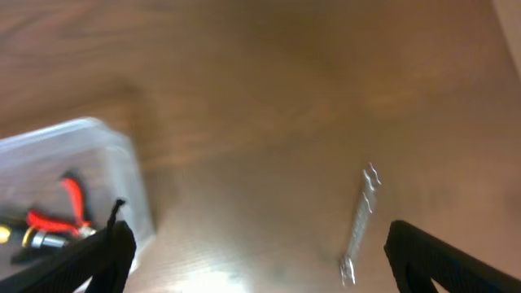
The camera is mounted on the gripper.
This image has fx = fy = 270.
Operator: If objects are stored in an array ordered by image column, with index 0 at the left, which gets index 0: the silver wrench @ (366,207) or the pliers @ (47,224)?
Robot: the pliers
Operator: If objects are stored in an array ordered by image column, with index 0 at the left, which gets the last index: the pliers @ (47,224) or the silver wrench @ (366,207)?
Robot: the silver wrench
